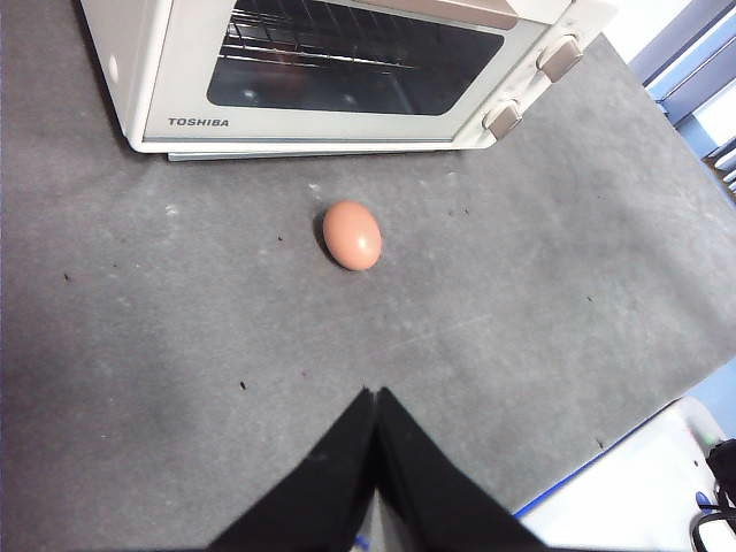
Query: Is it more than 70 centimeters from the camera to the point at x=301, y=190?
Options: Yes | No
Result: No
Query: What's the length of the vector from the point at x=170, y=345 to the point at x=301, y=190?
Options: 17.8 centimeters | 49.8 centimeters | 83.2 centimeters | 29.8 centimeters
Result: 17.8 centimeters
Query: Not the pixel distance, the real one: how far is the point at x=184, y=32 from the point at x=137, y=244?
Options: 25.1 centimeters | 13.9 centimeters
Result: 13.9 centimeters
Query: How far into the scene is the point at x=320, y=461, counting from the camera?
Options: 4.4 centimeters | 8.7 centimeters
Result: 8.7 centimeters
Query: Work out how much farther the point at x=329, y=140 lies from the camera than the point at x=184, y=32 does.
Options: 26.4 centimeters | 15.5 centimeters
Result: 15.5 centimeters
